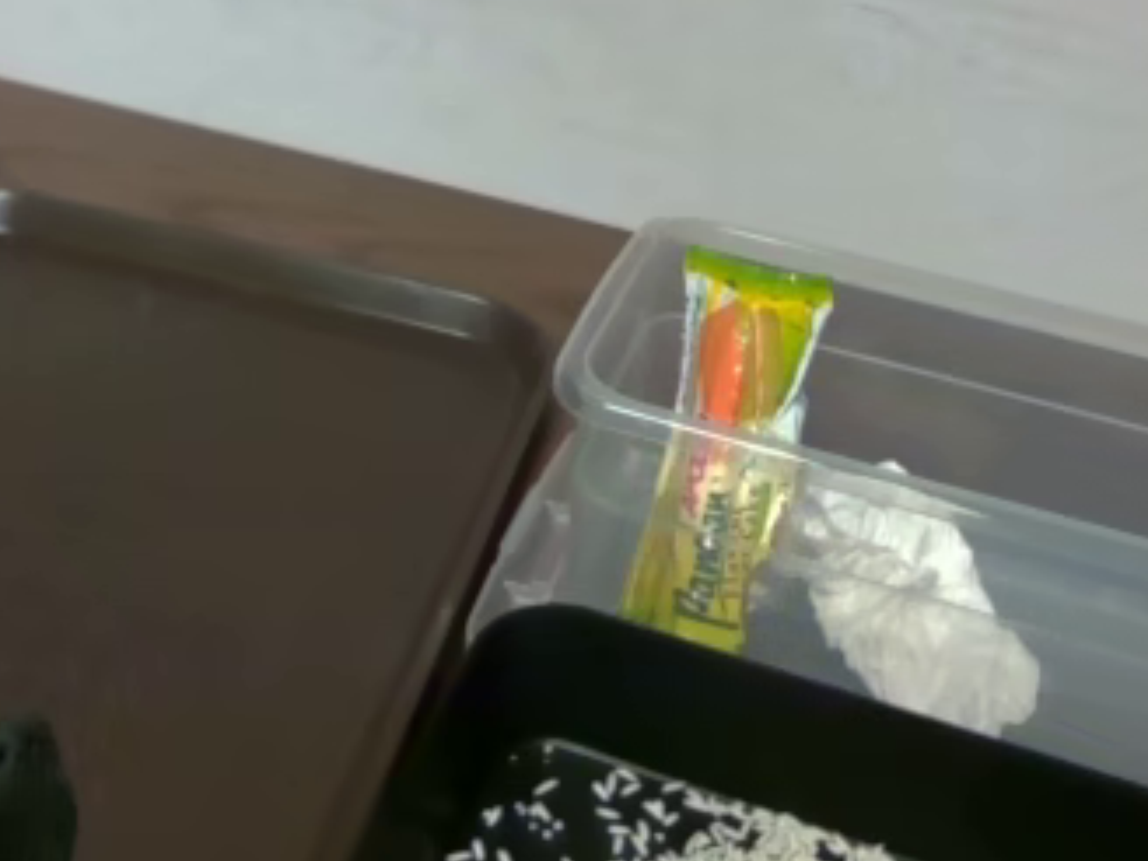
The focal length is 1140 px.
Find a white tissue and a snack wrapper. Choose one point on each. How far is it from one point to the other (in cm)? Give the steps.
White tissue: at (922, 642), depth ~ 32.8 cm
Snack wrapper: at (761, 309), depth ~ 34.9 cm
Gap across the image ~ 10.7 cm
Depth gap = 34.9 - 32.8 = 2.1 cm
Distance = sqrt(gap across the image**2 + depth gap**2) = sqrt(10.7**2 + 2.1**2) = 10.9 cm
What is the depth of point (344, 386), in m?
0.442
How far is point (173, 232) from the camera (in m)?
0.506
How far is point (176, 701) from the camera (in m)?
0.300
